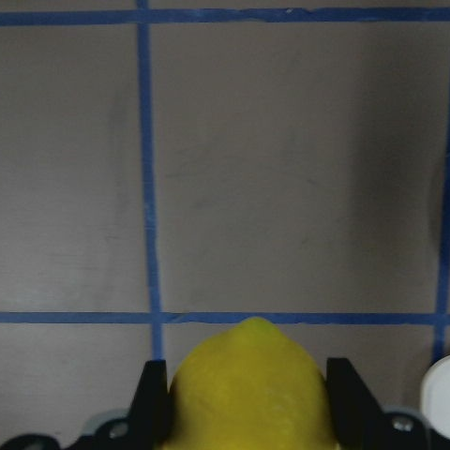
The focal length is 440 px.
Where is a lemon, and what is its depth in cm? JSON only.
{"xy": [247, 391], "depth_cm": 13.5}
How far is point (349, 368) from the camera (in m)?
0.14
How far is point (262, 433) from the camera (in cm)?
12.6
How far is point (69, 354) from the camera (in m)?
0.38
